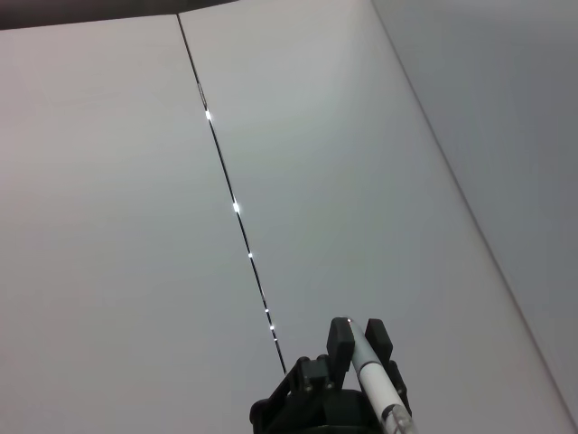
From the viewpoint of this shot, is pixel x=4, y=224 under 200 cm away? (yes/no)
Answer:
Yes.
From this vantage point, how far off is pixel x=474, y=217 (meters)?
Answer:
0.897 m.
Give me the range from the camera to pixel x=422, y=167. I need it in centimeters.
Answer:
92.5 cm.
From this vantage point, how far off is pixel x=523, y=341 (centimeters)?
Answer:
82.5 cm.
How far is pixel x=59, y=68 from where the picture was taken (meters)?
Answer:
0.903 m.
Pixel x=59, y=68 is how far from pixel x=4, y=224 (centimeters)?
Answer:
27.6 cm.
